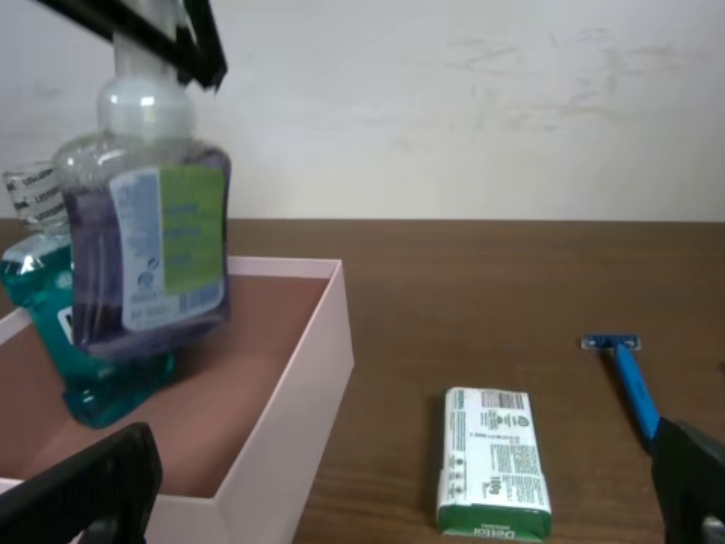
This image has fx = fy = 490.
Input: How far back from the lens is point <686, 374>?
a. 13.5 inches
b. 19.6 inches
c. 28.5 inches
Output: a
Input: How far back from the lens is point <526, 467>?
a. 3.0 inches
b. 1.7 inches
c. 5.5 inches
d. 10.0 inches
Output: d
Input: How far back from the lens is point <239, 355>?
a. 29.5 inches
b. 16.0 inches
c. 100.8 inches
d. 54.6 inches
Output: b
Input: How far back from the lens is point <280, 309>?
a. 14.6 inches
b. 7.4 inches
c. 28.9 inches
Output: a
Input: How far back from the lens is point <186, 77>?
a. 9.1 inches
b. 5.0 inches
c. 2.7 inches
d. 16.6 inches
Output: a
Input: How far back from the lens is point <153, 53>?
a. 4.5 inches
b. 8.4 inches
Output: b
